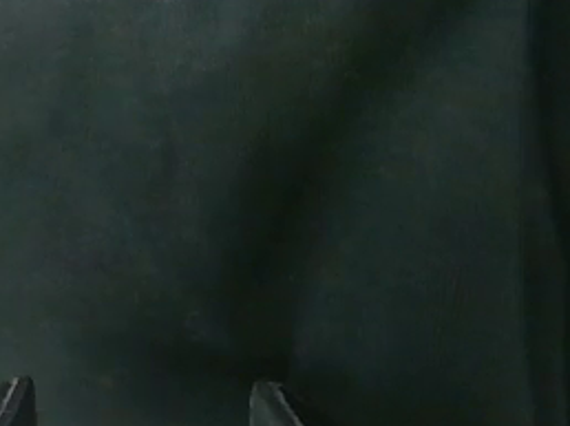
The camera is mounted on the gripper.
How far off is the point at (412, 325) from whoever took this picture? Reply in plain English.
About 12.9 centimetres from the camera.
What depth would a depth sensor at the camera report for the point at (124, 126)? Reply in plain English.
I'd say 13.9 centimetres.
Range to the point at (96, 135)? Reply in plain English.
Roughly 14.3 centimetres from the viewpoint.
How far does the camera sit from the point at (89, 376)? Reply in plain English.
The camera is 16.1 centimetres from the point at (89, 376).
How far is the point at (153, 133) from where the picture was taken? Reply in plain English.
The point at (153, 133) sits about 13.7 centimetres away.
